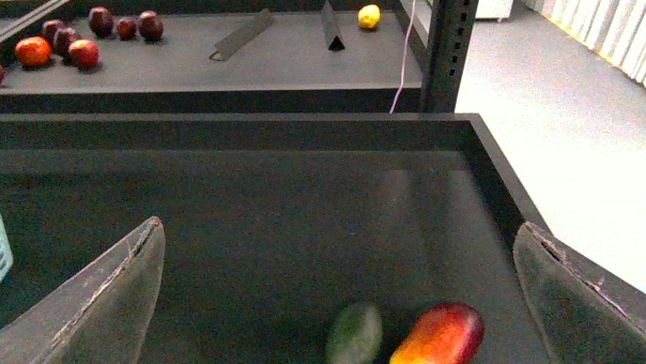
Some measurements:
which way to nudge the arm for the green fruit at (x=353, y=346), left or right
Looks like right.
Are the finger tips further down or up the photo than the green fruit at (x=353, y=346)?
In the photo, the finger tips appear further up.
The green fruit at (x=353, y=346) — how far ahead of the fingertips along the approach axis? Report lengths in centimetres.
Roughly 20.1 centimetres ahead of the tips.
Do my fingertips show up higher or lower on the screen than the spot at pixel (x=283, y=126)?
In the picture, the fingertips appear lower than the spot at pixel (x=283, y=126).
